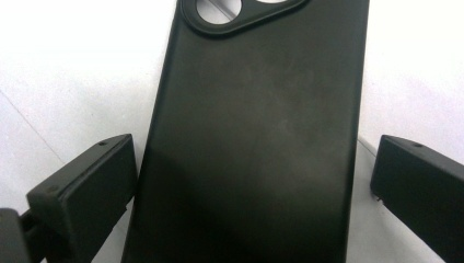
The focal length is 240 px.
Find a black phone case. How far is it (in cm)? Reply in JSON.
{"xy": [244, 194], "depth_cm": 8.2}
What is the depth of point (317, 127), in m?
0.084
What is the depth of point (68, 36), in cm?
10.2
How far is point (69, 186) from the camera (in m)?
0.053
